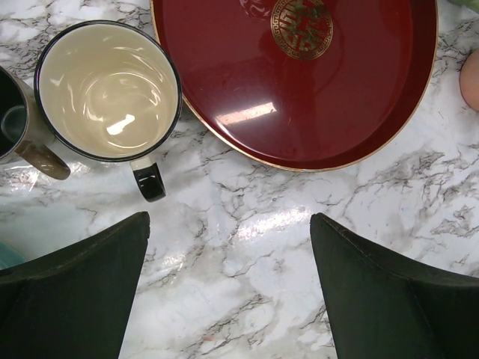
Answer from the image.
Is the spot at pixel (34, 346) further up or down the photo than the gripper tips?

In the photo, the spot at pixel (34, 346) appears further down.

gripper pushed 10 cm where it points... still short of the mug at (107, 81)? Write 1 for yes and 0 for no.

1

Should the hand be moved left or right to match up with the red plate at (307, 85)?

I'd say right.

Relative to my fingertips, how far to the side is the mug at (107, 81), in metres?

It's 0.112 m left.

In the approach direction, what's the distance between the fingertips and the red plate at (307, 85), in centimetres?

That'd be 19.5 cm.

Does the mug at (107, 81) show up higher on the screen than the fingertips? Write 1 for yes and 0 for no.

1.

